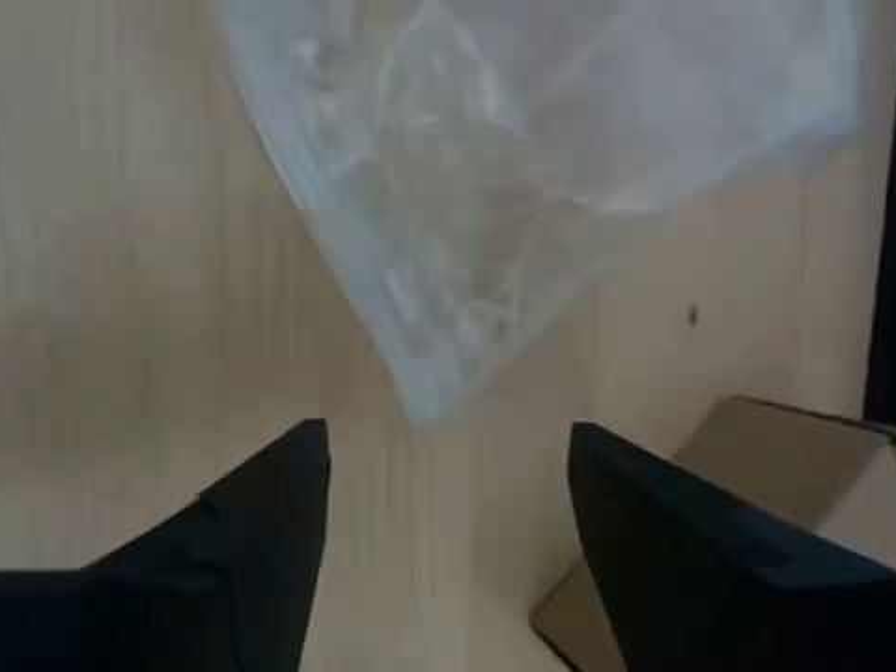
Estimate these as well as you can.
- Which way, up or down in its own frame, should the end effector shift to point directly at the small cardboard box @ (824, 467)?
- down
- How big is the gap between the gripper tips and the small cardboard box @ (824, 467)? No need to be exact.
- 125 mm
